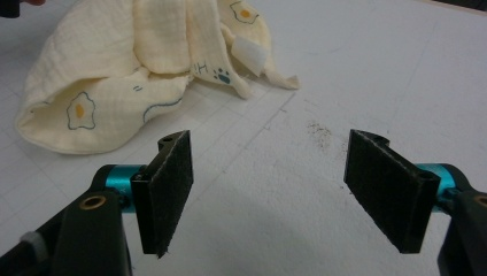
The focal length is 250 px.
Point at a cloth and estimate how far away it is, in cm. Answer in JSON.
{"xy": [114, 74], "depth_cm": 17.5}
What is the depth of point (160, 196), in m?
0.07
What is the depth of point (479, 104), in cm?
19.9
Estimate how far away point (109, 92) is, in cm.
16.2
